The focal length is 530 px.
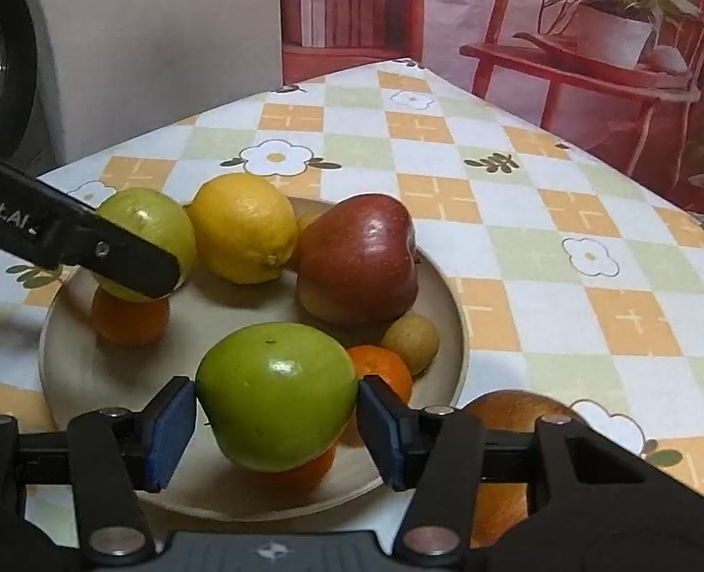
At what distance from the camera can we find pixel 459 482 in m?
0.07

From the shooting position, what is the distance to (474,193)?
370 mm

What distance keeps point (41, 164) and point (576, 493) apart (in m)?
1.40

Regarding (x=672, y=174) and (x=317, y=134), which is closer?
(x=317, y=134)

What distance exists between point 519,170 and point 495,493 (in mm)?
311

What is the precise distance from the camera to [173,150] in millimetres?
385

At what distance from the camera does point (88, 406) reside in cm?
20.8

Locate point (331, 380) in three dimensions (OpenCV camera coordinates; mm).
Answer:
(-5, 24, 132)

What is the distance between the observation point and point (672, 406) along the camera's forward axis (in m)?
0.24

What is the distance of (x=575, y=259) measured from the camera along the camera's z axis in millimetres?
324

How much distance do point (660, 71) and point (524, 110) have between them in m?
0.26

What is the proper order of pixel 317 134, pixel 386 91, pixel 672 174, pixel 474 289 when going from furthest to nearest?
pixel 672 174, pixel 386 91, pixel 317 134, pixel 474 289

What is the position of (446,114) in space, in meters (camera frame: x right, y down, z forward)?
(0.089, -0.155, 0.467)

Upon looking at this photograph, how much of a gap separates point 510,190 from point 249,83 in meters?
0.87

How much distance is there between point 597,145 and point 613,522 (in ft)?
2.98

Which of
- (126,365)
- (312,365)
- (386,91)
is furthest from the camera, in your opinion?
(386,91)

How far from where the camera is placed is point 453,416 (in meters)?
0.10

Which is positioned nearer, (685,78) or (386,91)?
(386,91)

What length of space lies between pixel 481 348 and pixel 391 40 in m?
0.60

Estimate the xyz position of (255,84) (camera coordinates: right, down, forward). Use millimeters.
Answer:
(-202, -436, 1087)

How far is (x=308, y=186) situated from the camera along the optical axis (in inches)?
14.16

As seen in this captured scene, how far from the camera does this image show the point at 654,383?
252 mm
